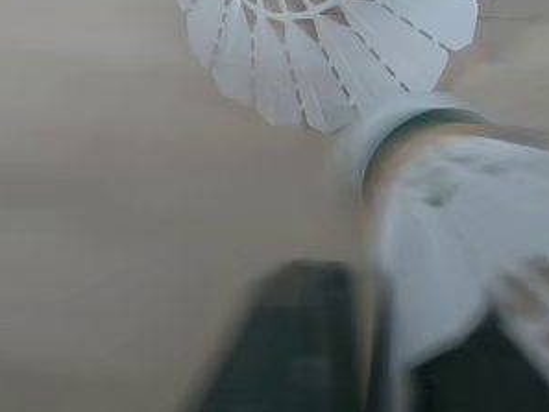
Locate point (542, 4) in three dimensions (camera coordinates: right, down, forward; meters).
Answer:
(0.067, -0.050, 0.177)

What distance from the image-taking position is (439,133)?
13.1cm

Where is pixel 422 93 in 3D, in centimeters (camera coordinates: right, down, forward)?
(3.2, -2.4, 15.6)

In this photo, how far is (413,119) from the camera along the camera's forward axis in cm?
14.3

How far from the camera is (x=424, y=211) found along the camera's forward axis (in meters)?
0.105

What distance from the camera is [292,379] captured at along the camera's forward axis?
66 mm

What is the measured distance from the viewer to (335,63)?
158mm

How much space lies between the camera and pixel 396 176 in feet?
0.385

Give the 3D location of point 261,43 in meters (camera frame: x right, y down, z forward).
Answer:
(-0.003, -0.036, 0.159)

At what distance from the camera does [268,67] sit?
15.9cm

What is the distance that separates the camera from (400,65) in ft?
0.516

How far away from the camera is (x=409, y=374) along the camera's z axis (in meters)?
0.067
